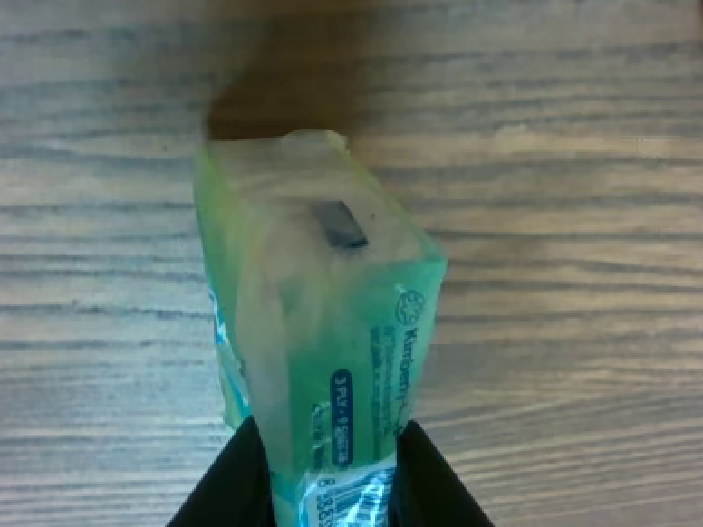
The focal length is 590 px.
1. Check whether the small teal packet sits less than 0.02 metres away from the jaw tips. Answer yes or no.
No.
